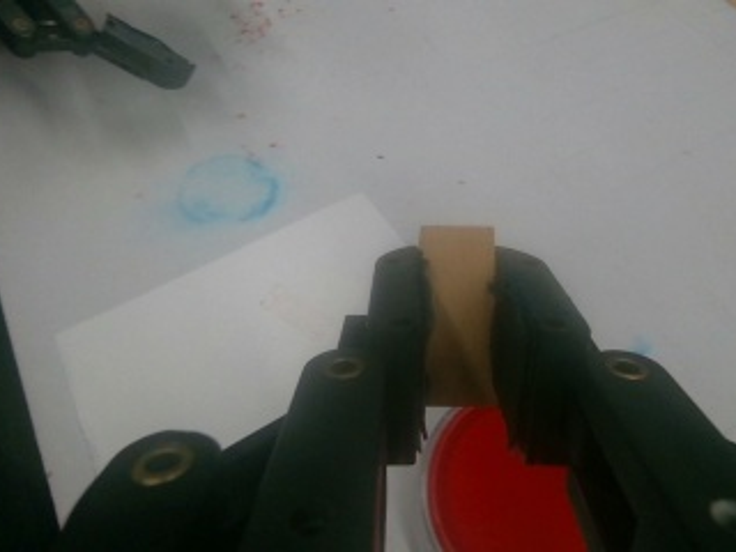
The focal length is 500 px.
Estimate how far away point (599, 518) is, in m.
0.07
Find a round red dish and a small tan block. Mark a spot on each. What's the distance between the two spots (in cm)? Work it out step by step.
Round red dish: at (497, 484), depth ~ 17.5 cm
Small tan block: at (456, 302), depth ~ 9.6 cm
Gap in the image plane ~ 7.1 cm
Depth gap = 17.5 - 9.6 = 7.9 cm
Distance = sqrt(gap in the image plane**2 + depth gap**2) = sqrt(7.1**2 + 7.9**2) = 10.6 cm
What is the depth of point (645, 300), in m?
0.23
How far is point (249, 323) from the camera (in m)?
0.21
